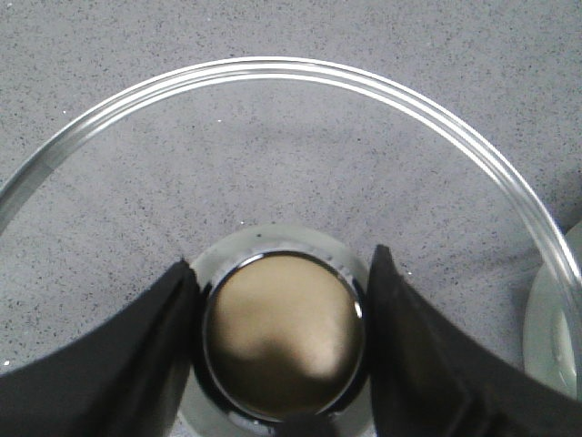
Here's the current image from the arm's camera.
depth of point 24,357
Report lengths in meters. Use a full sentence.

In this image, the depth of point 24,357 is roughly 0.322 meters.

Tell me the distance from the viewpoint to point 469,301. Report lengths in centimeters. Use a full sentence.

Relative to the camera, point 469,301 sits at a depth of 34.0 centimeters.

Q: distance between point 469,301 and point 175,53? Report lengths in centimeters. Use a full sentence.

The vector from point 469,301 to point 175,53 has a length of 33.2 centimeters.

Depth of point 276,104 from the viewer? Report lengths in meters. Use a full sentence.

The distance from the camera to point 276,104 is 0.400 meters.

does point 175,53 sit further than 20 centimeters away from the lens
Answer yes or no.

Yes.

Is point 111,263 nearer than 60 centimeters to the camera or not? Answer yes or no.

Yes.

